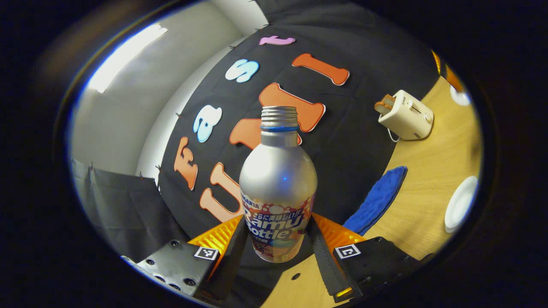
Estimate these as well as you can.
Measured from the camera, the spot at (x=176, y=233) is 23.3 inches away.
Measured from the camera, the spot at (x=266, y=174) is 3.6 inches away.
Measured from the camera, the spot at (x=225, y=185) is 24.5 inches away.
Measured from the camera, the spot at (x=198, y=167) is 27.6 inches away.
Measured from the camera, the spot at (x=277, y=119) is 3.6 inches away.
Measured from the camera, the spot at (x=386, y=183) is 13.6 inches away.
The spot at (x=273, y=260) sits 4.8 inches from the camera.
